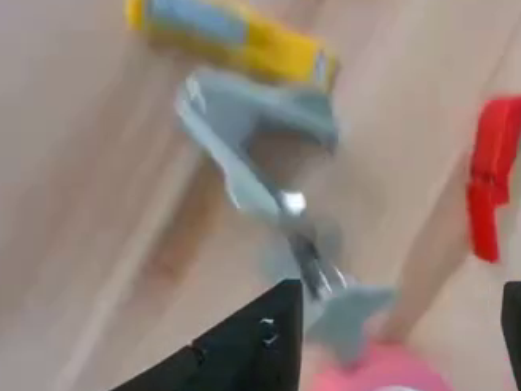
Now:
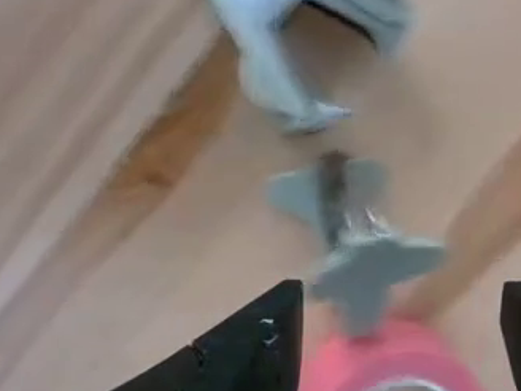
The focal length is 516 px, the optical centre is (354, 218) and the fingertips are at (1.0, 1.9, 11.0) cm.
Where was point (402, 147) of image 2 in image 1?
[355, 212]
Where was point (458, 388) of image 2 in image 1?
out of view
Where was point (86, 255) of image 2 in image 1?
[131, 331]
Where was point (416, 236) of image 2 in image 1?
[376, 282]
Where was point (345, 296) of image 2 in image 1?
[331, 336]
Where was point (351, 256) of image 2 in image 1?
[329, 307]
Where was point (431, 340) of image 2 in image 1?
[407, 357]
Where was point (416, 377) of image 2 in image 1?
[401, 386]
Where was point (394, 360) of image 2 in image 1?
[381, 375]
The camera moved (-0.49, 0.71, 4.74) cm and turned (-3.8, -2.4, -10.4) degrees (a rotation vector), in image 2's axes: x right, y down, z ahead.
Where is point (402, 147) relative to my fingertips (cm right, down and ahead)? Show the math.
Same point in image 1: (355, 212)
Lens distortion: small
With the camera's turn undone = (355, 212) rotated by (3.8, 2.4, 10.4) degrees = (381, 180)
Parallax in y = 180 - 147 = 33 px
Pixels from centre = 180 - 218 = -38 px
Depth = (focal length × move down - pixels from centre × move ahead) / parallax = (516 × 0.71 - (-38) × 4.74) / 33 = (366.36 - (-180.12)) / 33 = 546.48 / 33 = 16.6 cm
Right of the camera = (x - centre x) × depth / focal length = (402 - 354) × 16.6 / 516 = 1.5 cm
Down from the camera = (y - centre y) × depth / focal length = (147 - 218) × 16.6 / 516 = -2.3 cm
Offset = (right, down, depth) - fingertips = (1.5, -2.3, 16.6) - (1.0, 1.9, 11.0) = (0.5, -4.2, 5.6) cm
Between the fingers? no
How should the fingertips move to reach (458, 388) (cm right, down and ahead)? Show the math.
Same point in image 1: out of view, so can't triangulate
Estimated depth ≈ 16.5 cm
Right of the camera = (x - centre x) × depth / focal length = (458 - 354) × 16.5 / 516 = 3.3 cm
Down from the camera = (y - centre y) × depth / focal length = (388 - 218) × 16.5 / 516 = 5.4 cm
Offset = (right, down, depth) - fingertips = (3.3, 5.4, 16.5) - (1.0, 1.9, 11.0) = (2.3, 3.5, 5.5) cm
Between the fingers? no
